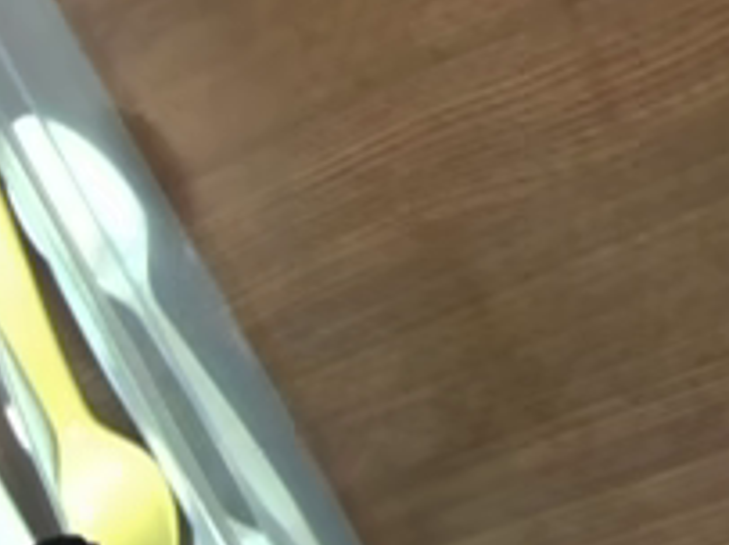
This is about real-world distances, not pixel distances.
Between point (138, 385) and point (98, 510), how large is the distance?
0.04 m

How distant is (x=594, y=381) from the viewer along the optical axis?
13.71 inches

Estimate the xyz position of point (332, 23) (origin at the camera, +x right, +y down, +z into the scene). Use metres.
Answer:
(-0.009, -0.079, 0.369)

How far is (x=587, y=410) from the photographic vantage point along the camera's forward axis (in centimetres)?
34.9

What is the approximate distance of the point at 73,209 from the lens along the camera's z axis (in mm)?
373

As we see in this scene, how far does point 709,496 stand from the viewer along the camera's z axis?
1.115 ft

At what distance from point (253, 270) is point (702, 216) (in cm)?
14.1

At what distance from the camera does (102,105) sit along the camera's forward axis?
0.39 meters

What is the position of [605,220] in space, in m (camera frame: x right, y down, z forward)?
(0.073, -0.016, 0.346)

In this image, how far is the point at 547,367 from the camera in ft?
1.16

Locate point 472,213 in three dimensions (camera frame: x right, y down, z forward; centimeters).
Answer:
(3.4, -1.9, 35.8)

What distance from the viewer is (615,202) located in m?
0.34

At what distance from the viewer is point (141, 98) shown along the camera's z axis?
0.39m

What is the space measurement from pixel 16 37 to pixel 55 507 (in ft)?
0.49

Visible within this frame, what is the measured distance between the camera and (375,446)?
368 millimetres
